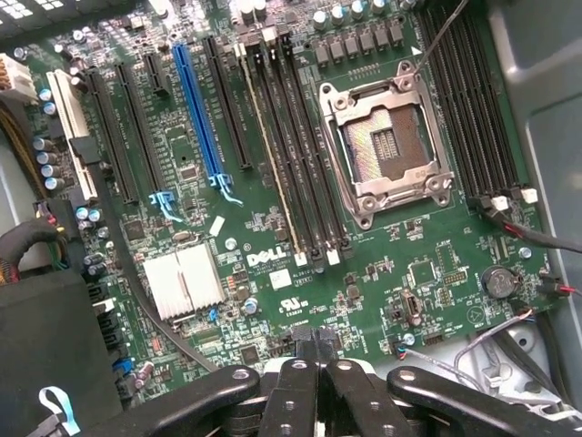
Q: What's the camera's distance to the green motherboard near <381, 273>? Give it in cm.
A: 25.1 cm.
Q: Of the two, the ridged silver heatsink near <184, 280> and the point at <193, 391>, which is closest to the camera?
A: The point at <193, 391>.
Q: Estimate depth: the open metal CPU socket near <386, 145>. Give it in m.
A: 0.244 m.
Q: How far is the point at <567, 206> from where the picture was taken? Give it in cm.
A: 22.7 cm.
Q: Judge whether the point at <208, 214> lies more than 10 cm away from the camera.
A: Yes.
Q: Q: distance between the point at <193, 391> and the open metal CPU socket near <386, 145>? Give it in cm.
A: 20.2 cm.
